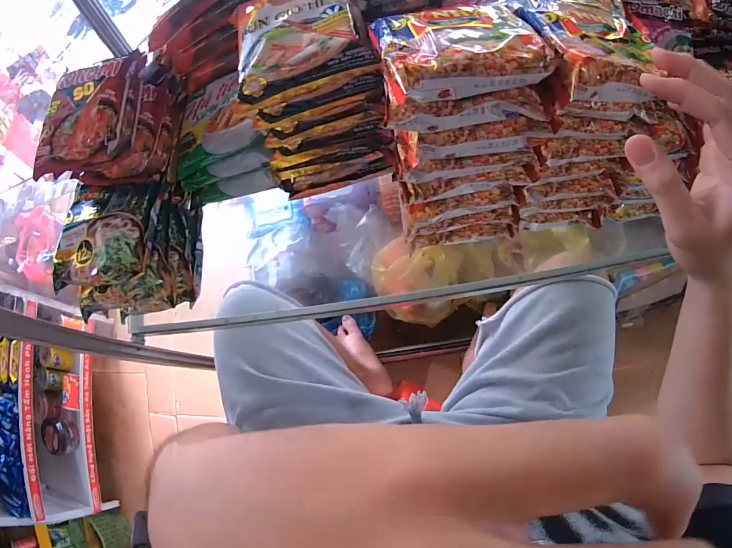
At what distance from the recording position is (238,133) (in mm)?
424

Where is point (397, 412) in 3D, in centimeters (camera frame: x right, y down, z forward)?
(3.7, 18.0, 48.4)

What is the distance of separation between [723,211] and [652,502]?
0.865 ft

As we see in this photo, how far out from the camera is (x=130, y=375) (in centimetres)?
120.1

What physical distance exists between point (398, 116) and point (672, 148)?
342 millimetres

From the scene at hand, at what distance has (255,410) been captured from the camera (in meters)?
0.492

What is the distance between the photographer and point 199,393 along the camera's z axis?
3.859 feet

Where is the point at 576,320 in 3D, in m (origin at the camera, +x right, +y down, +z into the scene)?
(0.274, 0.064, 0.460)

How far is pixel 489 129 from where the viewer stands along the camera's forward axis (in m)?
0.288

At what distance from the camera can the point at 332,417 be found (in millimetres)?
493

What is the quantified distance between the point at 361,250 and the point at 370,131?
0.551 metres

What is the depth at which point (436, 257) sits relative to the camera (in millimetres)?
860

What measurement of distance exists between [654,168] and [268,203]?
99.4 cm

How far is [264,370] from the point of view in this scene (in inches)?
19.69

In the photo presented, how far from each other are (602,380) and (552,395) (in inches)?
3.19

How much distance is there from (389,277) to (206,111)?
0.548m

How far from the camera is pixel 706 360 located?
0.709 feet

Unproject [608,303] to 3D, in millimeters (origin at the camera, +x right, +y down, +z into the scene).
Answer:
(347, 47, 488)
